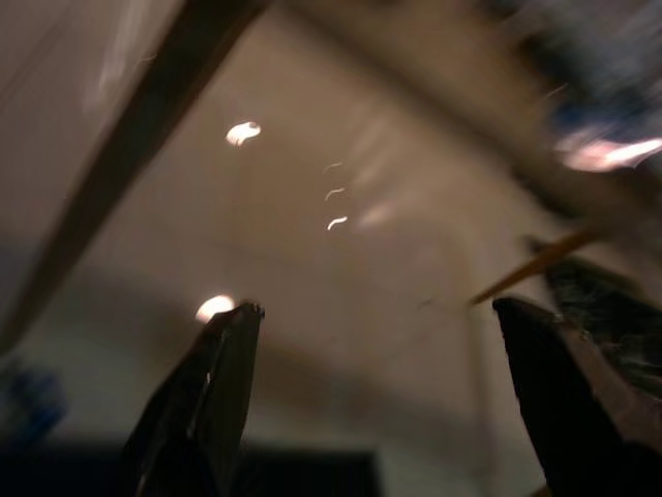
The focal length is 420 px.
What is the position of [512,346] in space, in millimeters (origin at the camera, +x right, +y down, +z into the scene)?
(41, 23, 100)

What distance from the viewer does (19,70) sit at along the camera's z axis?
3.073 ft

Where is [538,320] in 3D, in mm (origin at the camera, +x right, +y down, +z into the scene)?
(43, 15, 92)

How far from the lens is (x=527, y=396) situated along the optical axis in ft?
0.299

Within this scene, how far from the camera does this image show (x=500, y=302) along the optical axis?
12.3cm

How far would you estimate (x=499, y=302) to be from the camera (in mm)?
126

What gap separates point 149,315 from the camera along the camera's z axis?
87.6cm

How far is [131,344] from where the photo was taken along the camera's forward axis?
84.3 centimetres

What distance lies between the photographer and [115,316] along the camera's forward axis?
0.853 m

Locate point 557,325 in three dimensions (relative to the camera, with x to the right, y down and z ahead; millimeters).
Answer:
(44, 16, 86)

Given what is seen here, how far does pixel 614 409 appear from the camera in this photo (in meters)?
0.067

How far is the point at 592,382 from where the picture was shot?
0.071 metres
